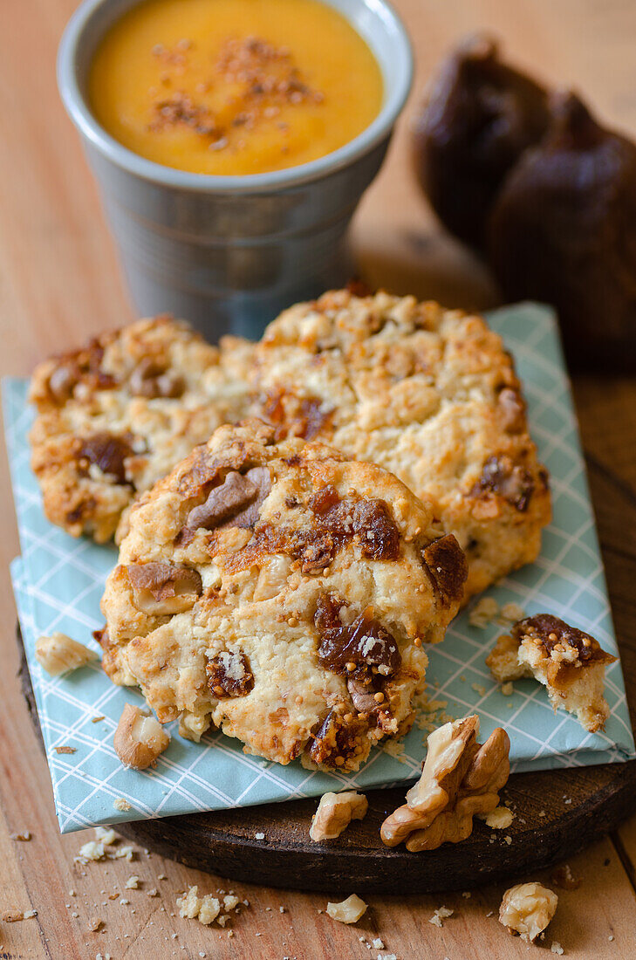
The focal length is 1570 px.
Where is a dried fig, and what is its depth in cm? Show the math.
Position in the image: (475, 133)
Endpoints: (452, 232), (494, 40)
Size in the image = sqrt((494 - 452)**2 + (232 - 40)**2) = 197 px
Actual size ~ 4.5 cm
Distance = focal length * actual size / size in the image = 1570 * 4.5 / 197 = 35.9 cm
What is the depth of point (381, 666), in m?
0.260
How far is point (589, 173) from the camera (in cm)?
33.7
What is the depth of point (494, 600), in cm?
28.5
